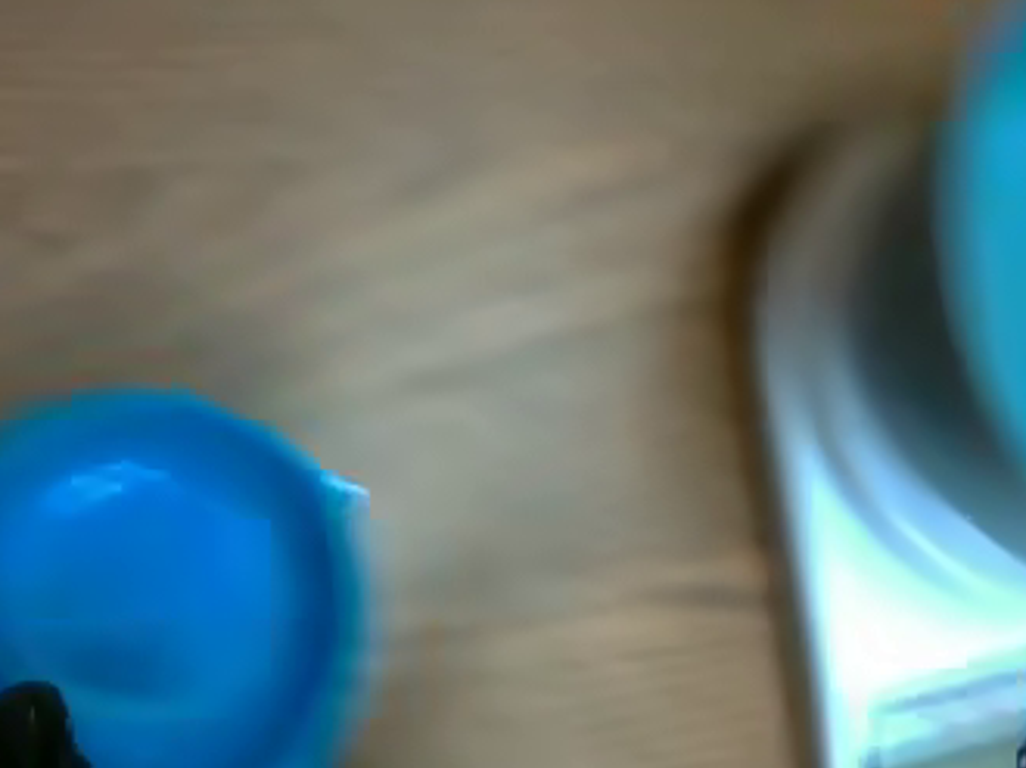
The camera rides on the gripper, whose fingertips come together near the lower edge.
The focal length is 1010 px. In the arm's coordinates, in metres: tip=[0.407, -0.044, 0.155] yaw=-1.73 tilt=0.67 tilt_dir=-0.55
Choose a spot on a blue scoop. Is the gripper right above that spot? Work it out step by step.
Blue scoop: at (122, 567)
Going straight down, the gripper lands at: (373, 617)
Offset right in the picture ≈ -0.058 m
Offset up in the picture ≈ 0.012 m
Picture right, in the arm's axes = (cos(yaw), sin(yaw)) = (cos(-1.73), sin(-1.73)) = (-0.159, -0.987)
Picture up, in the arm's axes = (-sin(yaw), cos(yaw)) = (0.987, -0.159)
Move = offset right × picture right + offset up × picture up = -0.058 × (-0.159, -0.987) + 0.012 × (0.987, -0.159) = (0.021, 0.055) m
New position = tip + move = (0.407, -0.044) + (0.021, 0.055) = (0.428, 0.011) m
Length of the move = √(0.021² + 0.055²) = 0.059 m
Lined up (within 0.02 m)? 0.059 ≥ 0.02, so no
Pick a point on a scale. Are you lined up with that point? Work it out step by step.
Scale: at (946, 629)
Going straight down, the gripper lands at: (373, 617)
Offset right in the picture ≈ 0.152 m
Offset up in the picture ≈ -0.004 m
Picture right, in the arm's axes = (cos(yaw), sin(yaw)) = (cos(-1.73), sin(-1.73)) = (-0.159, -0.987)
Picture up, in the arm's axes = (-sin(yaw), cos(yaw)) = (0.987, -0.159)
Move = offset right × picture right + offset up × picture up = 0.152 × (-0.159, -0.987) + (-0.004) × (0.987, -0.159) = (-0.028, -0.149) m
New position = tip + move = (0.407, -0.044) + (-0.028, -0.149) = (0.379, -0.193) m
Length of the move = √((-0.028)² + (-0.149)²) = 0.152 m
Lined up (within 0.02 m)? 0.152 ≥ 0.02, so no
